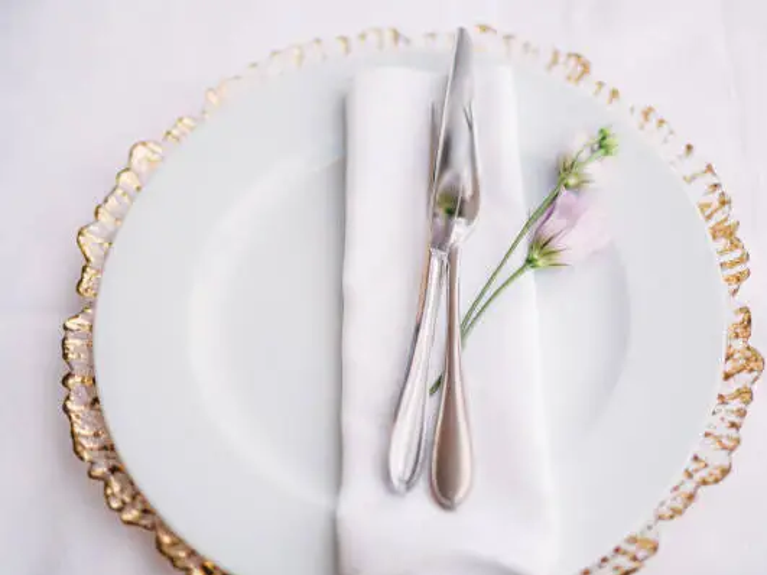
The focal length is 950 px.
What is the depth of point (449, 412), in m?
0.40
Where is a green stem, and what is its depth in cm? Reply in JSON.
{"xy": [509, 254], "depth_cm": 43.4}
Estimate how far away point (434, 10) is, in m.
0.56
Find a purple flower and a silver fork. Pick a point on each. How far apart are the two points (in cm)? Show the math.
Purple flower: at (568, 231), depth: about 43.9 cm
Silver fork: at (454, 392), depth: about 40.1 cm
Offset across the image: about 8.8 cm
Depth offset = 43.9 - 40.1 = 3.8 cm
Distance = sqrt(offset across the image^2 + depth offset^2) = sqrt(8.8^2 + 3.8^2) = 9.6 cm
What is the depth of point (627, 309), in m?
0.43
